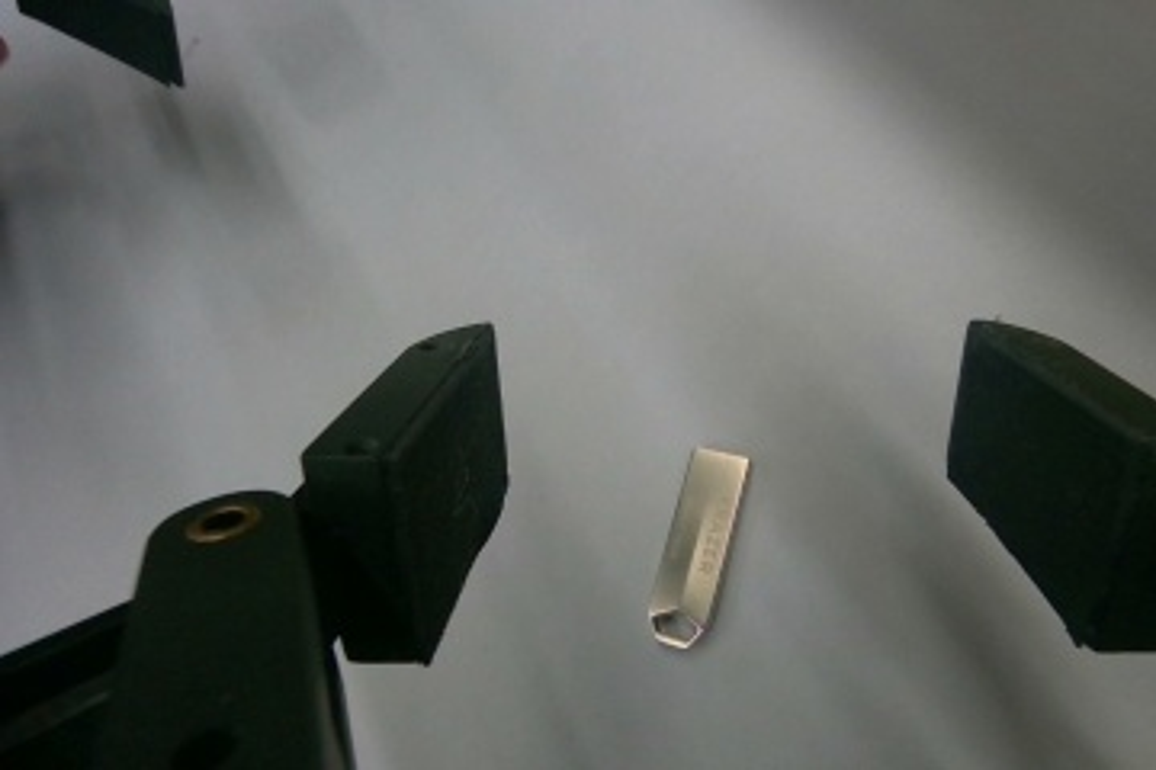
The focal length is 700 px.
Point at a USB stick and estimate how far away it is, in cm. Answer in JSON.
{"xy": [701, 543], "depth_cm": 13.8}
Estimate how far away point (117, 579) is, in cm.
17.1
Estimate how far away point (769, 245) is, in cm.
15.8
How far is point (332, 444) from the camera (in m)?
0.070
